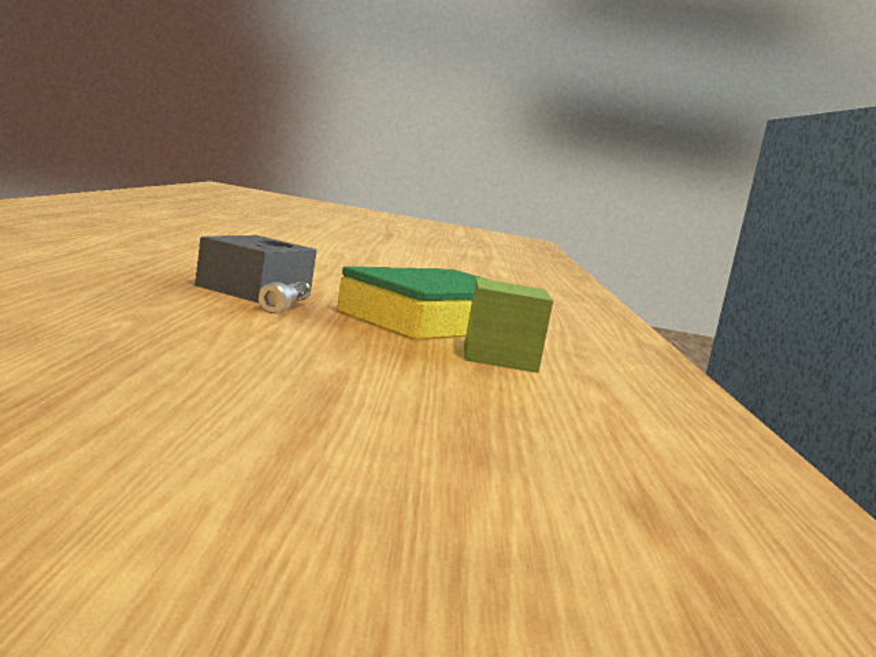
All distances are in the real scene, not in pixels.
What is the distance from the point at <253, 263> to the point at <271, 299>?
3.4 cm

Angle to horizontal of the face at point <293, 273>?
90°

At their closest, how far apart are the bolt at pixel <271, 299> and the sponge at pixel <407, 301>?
1.9 cm

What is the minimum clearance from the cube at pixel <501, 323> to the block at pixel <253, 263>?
12.9 cm

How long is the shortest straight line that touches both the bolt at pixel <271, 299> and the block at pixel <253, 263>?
0.9 cm

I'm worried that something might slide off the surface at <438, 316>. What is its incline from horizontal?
90°

